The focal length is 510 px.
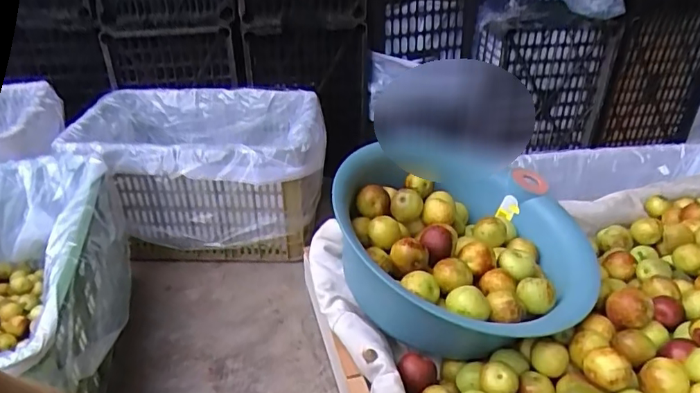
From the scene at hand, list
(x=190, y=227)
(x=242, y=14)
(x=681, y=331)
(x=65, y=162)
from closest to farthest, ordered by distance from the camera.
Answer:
(x=681, y=331)
(x=65, y=162)
(x=190, y=227)
(x=242, y=14)

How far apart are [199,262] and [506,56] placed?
940 millimetres

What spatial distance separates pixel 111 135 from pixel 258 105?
35.8 cm

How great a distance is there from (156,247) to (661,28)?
4.602ft

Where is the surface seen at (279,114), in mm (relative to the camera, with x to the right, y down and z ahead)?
(-190, -222, 1392)

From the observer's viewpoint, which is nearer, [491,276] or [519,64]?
[491,276]

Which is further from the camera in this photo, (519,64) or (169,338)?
(519,64)

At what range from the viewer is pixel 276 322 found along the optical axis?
3.571ft

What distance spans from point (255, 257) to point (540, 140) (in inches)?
35.62

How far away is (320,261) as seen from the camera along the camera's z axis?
1.814ft

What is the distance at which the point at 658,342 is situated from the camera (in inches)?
17.80

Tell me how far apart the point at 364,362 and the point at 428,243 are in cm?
13.1

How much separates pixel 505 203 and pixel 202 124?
967 mm

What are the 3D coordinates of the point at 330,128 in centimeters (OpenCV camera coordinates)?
(-5.8, -20.9, 157.7)

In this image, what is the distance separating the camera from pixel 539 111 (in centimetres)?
146.3

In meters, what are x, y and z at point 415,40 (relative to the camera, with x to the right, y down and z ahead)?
(0.189, -0.451, 1.484)

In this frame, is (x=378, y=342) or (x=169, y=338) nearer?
(x=378, y=342)

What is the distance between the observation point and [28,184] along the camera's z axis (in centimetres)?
99.7

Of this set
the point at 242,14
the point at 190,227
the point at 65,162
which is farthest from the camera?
the point at 242,14

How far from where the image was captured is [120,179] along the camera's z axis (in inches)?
44.51

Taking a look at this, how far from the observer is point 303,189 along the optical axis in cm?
115.0

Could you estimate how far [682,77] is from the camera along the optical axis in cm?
149.8

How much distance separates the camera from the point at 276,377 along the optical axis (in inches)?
39.26
